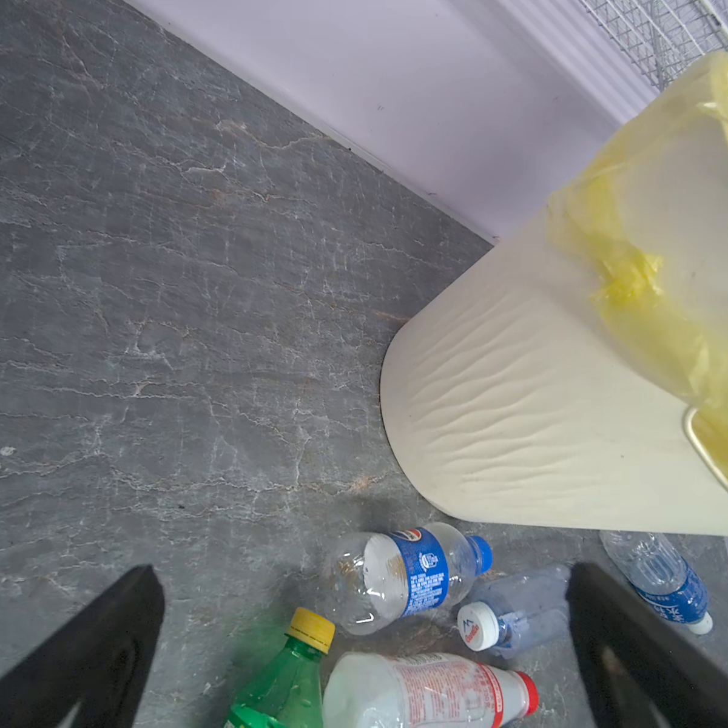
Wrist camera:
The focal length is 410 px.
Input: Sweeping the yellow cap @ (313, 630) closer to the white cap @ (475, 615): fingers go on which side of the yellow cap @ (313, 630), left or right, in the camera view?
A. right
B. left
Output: B. left
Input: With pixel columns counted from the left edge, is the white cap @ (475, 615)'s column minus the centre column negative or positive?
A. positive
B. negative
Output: A. positive
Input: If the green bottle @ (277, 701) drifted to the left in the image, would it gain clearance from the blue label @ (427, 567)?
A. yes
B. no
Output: A. yes
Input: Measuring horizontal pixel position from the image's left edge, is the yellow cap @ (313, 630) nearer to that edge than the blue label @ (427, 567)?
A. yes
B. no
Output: A. yes
